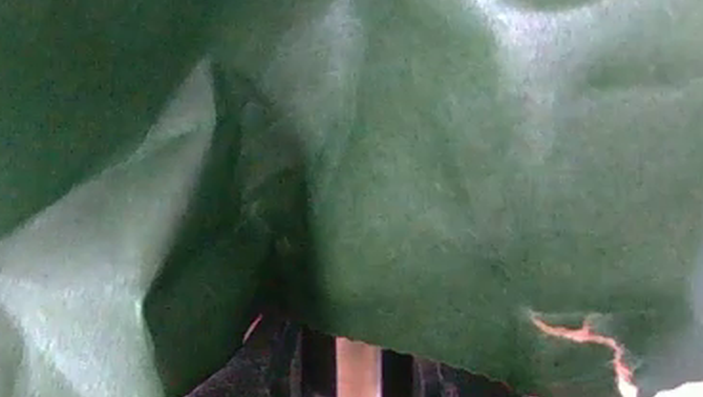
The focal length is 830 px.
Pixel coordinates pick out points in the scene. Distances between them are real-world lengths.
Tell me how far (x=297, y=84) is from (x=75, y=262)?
0.041 meters

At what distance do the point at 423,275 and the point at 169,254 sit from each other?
35 mm

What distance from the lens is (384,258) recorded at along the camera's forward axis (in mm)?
115

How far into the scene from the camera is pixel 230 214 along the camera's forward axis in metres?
0.123

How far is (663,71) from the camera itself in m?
0.103

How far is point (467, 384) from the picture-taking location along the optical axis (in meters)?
0.099

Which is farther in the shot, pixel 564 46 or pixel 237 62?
pixel 237 62

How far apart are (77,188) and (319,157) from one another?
38 mm

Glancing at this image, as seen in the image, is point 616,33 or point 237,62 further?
point 237,62

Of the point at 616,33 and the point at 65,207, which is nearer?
the point at 616,33

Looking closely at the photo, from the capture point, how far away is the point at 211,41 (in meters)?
0.121

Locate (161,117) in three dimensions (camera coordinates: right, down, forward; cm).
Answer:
(-2.9, -1.2, 12.5)

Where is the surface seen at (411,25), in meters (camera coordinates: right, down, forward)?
(0.008, -0.023, 0.111)

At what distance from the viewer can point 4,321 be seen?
12.4 centimetres

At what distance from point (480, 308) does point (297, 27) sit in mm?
48

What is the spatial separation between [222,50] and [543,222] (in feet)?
0.173

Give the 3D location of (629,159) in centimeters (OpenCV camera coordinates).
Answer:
(3.6, -0.5, 10.6)

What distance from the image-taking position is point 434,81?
0.109 meters

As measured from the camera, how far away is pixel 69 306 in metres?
0.117

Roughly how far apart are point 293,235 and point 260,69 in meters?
0.025

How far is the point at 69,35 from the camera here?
0.373 feet
